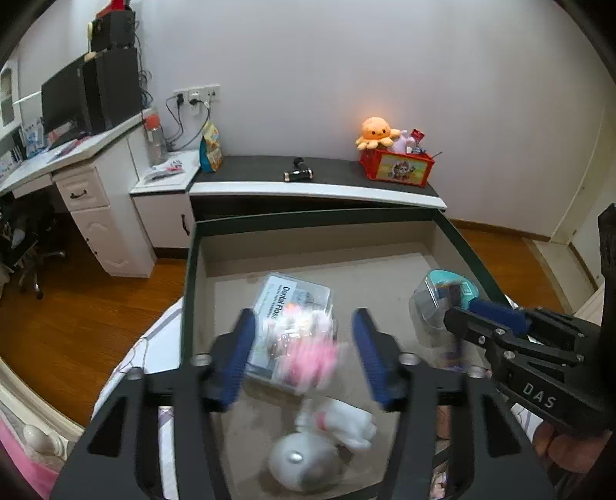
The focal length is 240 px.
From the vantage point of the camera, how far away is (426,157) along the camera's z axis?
0.981 meters

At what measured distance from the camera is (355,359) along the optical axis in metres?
0.180

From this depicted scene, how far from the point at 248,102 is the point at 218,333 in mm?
1098

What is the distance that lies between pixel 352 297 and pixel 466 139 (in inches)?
56.48

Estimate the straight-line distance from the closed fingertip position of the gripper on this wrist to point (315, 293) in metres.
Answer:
0.056

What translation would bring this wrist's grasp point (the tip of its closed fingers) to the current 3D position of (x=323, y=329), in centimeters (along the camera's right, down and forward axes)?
(1.3, 1.2, 1.0)

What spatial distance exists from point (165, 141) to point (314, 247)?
1183 mm

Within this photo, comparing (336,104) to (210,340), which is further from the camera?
(336,104)

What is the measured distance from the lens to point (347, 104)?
0.966 meters

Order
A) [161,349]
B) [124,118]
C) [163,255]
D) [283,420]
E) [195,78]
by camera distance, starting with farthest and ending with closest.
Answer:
[163,255] → [195,78] → [124,118] → [161,349] → [283,420]

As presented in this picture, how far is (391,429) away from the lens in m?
0.136

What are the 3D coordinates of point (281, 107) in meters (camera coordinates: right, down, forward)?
(-0.100, -0.689, 0.970)

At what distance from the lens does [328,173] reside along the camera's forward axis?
104.1cm

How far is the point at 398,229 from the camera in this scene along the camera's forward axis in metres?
0.254

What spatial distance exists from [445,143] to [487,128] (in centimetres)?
35.9

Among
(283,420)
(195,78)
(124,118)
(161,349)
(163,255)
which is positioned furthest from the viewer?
(163,255)

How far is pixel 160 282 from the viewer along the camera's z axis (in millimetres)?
1025

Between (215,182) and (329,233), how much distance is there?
0.839m

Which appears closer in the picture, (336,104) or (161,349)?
(161,349)

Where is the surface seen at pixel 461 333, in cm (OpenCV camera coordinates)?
(10.5, 5.4, 12.5)

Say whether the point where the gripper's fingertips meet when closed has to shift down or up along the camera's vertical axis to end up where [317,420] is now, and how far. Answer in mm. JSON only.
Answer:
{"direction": "down", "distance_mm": 59}

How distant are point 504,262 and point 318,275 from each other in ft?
6.163

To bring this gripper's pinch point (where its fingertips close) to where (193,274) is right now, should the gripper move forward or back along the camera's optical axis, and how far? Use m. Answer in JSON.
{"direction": "forward", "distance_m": 0.044}

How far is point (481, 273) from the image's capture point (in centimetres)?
19.4

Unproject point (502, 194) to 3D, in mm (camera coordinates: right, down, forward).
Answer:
(1550, -453, 1307)

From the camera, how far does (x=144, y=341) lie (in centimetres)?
17.2

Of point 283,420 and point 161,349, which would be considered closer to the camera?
point 283,420
